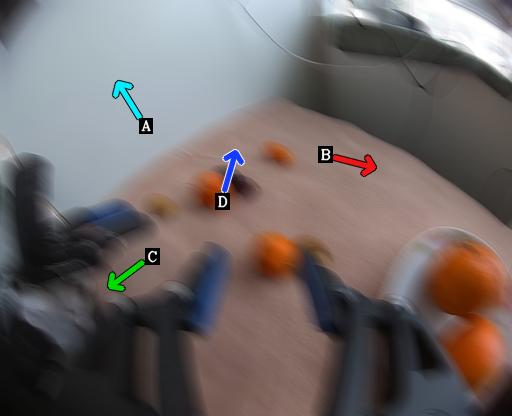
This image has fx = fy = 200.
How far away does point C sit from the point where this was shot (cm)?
approximately 18 cm
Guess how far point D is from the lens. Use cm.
approximately 30 cm
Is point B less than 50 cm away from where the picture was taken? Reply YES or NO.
YES
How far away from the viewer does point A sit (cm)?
approximately 19 cm
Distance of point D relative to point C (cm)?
approximately 26 cm
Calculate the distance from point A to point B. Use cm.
approximately 36 cm
